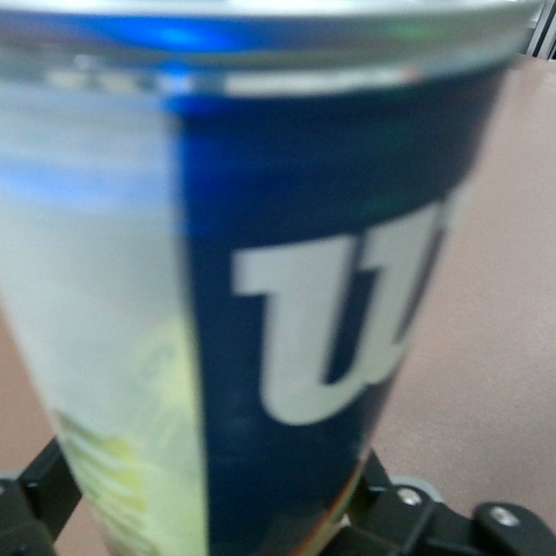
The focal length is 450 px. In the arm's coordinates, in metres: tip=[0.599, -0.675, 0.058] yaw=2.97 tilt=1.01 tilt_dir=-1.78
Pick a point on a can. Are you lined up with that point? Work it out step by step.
Can: at (218, 290)
Spot straight below the gripper: (215, 452)
Offset right in the image ≈ 0.000 m
Offset up in the image ≈ -0.016 m (measured in the arm's xy plane; from this camera angle, the point appears above the landing spot)
Image right, in the arm's axes = (cos(yaw), sin(yaw)) = (cos(2.97), sin(2.97)) = (-0.985, 0.171)
Image up, in the arm's axes = (-sin(yaw), cos(yaw)) = (-0.171, -0.985)
Move = offset right × image right + offset up × image up = 0.000 × (-0.985, 0.171) + (-0.016) × (-0.171, -0.985) = (0.003, 0.016) m
New position = tip + move = (0.599, -0.675) + (0.003, 0.016) = (0.602, -0.659) m
Distance to move = √(0.003² + 0.016²) = 0.016 m
Lined up (within 0.02 m)? 0.016 < 0.02, so yes
